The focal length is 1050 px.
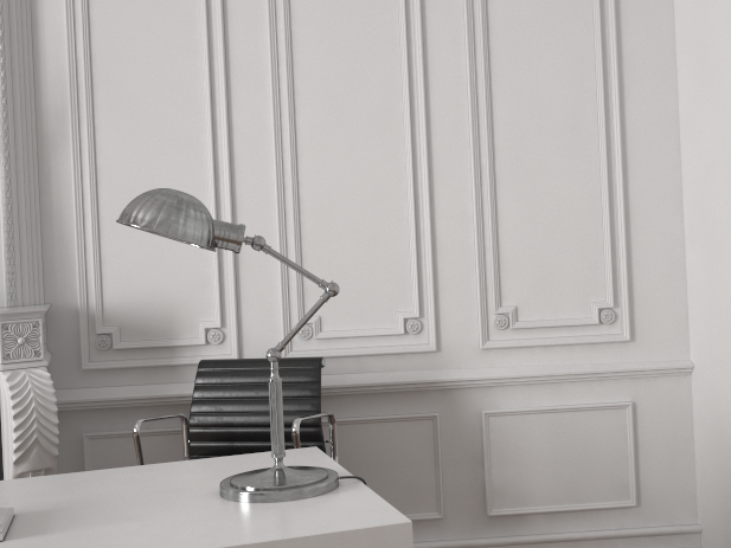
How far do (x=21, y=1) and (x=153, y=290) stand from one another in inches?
46.7

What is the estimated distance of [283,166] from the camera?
405cm

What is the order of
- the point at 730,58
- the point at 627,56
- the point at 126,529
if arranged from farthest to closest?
the point at 627,56
the point at 730,58
the point at 126,529

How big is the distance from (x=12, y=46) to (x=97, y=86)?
1.09 feet

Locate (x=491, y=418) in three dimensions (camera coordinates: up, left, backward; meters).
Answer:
(-0.56, -0.49, -4.04)

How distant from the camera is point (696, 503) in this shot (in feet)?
13.3

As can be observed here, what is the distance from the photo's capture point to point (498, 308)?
4.04 m

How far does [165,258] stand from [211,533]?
211 cm

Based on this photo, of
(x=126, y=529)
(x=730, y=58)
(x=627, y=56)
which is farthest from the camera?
(x=627, y=56)

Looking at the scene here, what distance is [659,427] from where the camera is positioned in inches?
159

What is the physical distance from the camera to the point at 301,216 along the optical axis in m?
4.05

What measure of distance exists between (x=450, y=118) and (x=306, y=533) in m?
2.32

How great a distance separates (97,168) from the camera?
406 cm

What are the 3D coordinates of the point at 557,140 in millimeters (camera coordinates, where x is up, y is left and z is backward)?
(522, -747, -4023)

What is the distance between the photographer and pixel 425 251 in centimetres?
404

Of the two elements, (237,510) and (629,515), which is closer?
(237,510)

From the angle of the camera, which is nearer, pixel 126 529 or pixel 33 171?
pixel 126 529

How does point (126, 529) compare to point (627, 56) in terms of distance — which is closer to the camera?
point (126, 529)

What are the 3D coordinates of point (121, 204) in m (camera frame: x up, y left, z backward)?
(0.27, 0.92, -4.06)

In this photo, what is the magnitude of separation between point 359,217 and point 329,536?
7.03ft

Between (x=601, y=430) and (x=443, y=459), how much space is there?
63 cm

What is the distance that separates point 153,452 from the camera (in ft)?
13.4

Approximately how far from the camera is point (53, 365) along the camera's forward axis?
4079 mm
